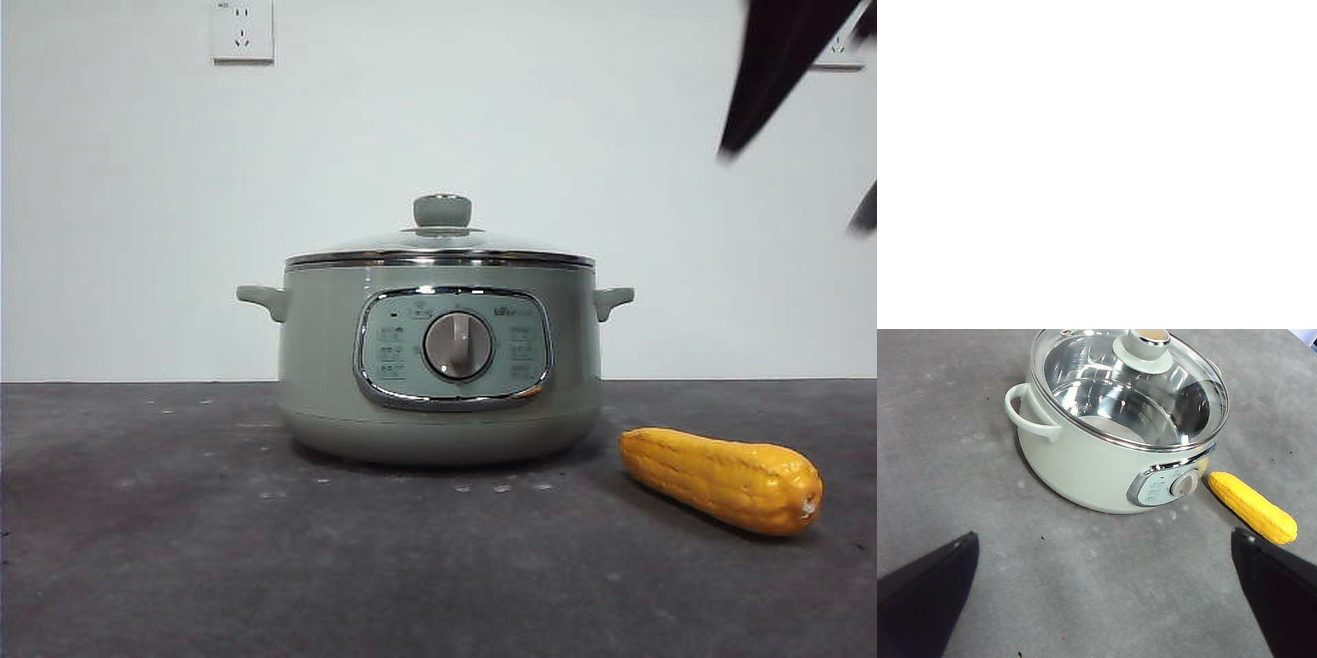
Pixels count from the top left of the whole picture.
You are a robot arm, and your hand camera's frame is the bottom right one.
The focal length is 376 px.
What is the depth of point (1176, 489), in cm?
41.6
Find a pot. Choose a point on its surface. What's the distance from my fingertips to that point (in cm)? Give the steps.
Where the fingertips would meet: pixel (1105, 542), depth ≈ 13.3 cm
Pot: pixel (1083, 461), depth ≈ 39.0 cm
Ahead = object depth - fingertip depth = 39.0 - 13.3 = 25.7 cm
Right of the fingertips ≈ -2.2 cm
Down from the fingertips ≈ -3.1 cm
Total distance = √(ahead² + right² + down²) = √(25.7² + (-2.2)² + (-3.1)²) = 26.0 cm
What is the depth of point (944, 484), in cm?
44.3
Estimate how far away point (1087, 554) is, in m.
0.432
